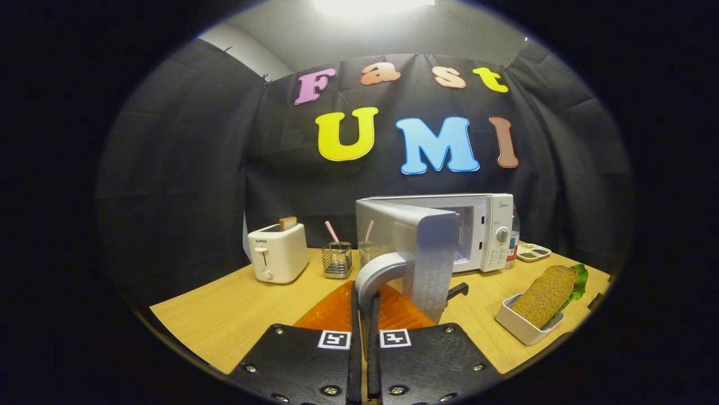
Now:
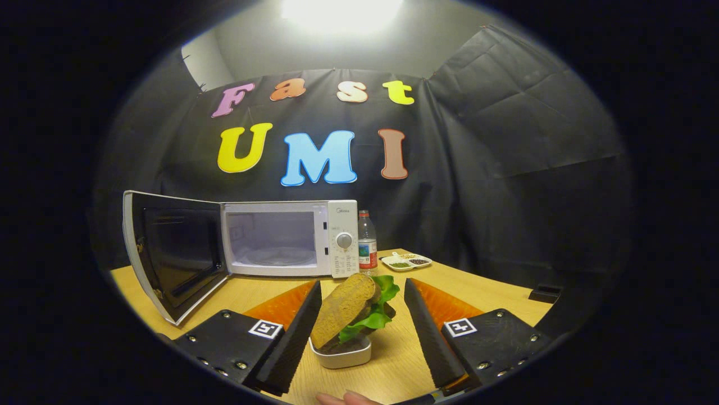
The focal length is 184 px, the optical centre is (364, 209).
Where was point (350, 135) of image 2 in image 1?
[465, 121]
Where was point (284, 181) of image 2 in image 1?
[405, 169]
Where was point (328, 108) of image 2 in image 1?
[432, 93]
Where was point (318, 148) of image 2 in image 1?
[436, 135]
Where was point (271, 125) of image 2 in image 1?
[376, 109]
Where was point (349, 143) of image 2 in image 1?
[466, 130]
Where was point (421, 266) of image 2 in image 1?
[544, 256]
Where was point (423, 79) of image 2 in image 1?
[503, 67]
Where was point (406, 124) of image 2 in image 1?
[509, 112]
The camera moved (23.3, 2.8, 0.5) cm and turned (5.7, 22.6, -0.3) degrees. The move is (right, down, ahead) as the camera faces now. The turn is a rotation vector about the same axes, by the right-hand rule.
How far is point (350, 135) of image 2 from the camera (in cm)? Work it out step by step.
In image 1: (465, 121)
Lens distortion: too large to triangulate
Estimated depth ≈ 82.6 cm
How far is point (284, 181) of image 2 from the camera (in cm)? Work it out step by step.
In image 1: (405, 169)
Lens distortion: too large to triangulate
Estimated depth ≈ 75.2 cm
